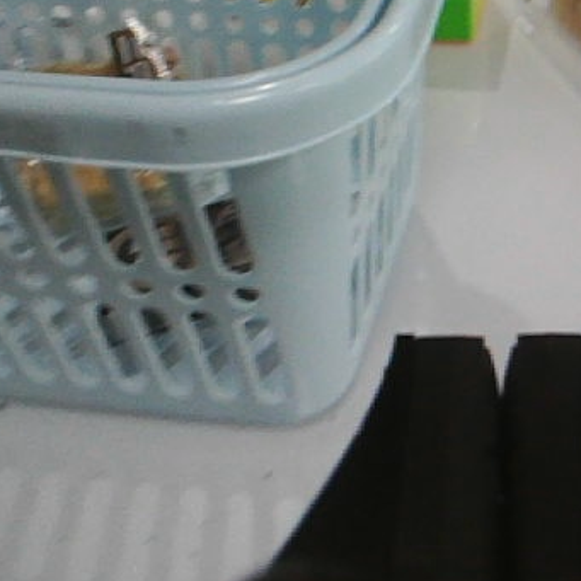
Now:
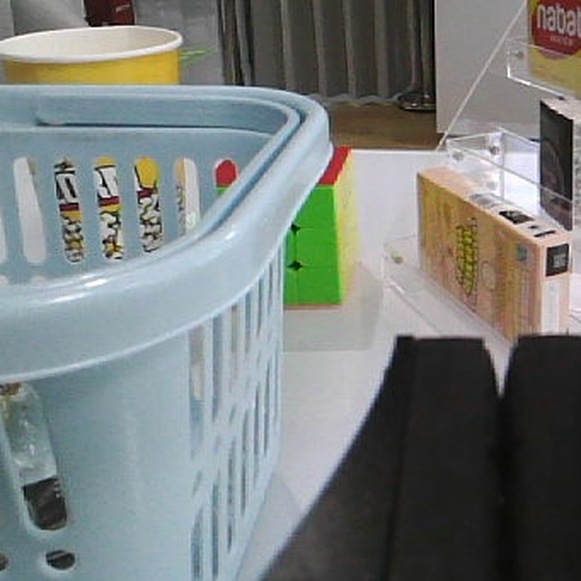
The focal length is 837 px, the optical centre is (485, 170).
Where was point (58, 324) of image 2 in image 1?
[245, 122]
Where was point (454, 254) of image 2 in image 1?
out of view
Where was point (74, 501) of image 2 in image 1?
[256, 252]
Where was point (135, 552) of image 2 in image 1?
[311, 288]
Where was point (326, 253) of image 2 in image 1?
out of view
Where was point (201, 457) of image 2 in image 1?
[361, 211]
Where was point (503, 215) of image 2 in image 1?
out of view
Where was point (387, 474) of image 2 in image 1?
on the gripper
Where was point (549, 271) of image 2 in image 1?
out of view
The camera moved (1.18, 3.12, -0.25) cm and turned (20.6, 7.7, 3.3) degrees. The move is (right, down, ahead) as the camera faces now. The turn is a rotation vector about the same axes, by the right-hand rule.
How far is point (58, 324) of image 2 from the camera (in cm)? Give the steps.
In image 1: (245, 122)
Lens distortion: small
Without the rotation = (245, 122) rotated by (-20.6, -7.7, -3.3) degrees = (107, 456)
Shift in y = 456 - 324 = 132 px
Pixels from centre = 456 - 170 = 286 px
Depth = (focal length · move down - pixels from centre · move ahead) / shift = (837 · 3.12 - 286 · (-0.25)) / 132 = (2611.44 - (-71.5)) / 132 = 2682.94 / 132 = 20.3 cm
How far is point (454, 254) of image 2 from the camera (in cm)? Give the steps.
In image 1: out of view, so can't triangulate
Depth ≈ 56.7 cm
